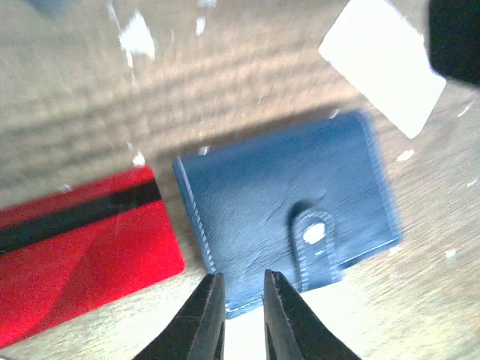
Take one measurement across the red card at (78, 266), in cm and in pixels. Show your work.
True span ≈ 5.3 cm
Edges: (52, 194), (94, 309)
Apparent span = √((94 − 52)² + (309 − 194)²) = 122 px
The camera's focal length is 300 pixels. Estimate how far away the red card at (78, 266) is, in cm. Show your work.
Distance = focal length × true span / apparent span = 300 × 5.3 / 122 = 13.0 cm
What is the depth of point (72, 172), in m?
0.127
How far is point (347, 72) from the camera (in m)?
0.172
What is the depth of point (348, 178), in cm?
15.0
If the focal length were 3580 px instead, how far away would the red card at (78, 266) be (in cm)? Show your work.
Distance = focal length × true span / apparent span = 3580 × 5.3 / 122 = 155.5 cm
